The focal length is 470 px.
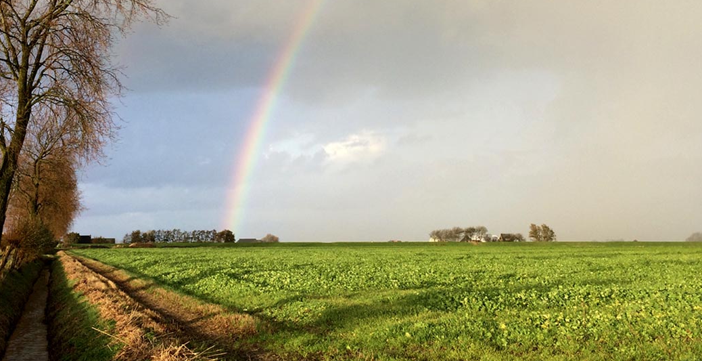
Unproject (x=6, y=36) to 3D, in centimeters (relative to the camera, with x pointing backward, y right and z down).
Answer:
(-1982, -1528, -634)

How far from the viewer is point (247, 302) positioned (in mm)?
17132

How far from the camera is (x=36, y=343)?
15.3 m

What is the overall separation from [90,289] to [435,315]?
15.2 m

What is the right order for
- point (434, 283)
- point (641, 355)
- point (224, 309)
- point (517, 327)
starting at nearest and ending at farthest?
point (641, 355)
point (517, 327)
point (224, 309)
point (434, 283)

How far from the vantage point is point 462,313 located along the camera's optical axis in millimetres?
13637

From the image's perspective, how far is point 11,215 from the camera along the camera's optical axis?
52734 millimetres

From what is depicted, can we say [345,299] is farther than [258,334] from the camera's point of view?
Yes

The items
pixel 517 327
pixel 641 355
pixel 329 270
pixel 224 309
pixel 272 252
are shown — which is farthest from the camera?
pixel 272 252

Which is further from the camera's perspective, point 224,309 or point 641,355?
point 224,309

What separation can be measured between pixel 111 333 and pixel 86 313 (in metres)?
4.60

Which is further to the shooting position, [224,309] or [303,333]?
[224,309]

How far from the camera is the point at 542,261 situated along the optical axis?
142 feet

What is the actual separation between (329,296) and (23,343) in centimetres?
1061

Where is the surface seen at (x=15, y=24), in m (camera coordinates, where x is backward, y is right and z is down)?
(-19.88, -14.88, -6.92)

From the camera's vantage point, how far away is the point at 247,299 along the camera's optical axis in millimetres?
17689

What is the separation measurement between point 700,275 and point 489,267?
11.4 meters

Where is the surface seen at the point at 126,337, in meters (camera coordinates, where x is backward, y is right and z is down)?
(-10.63, -5.23, 3.65)

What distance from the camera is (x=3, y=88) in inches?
808

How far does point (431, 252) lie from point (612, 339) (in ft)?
184

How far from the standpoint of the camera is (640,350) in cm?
996

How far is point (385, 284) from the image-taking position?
71.8 feet

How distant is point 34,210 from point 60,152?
22.2 metres
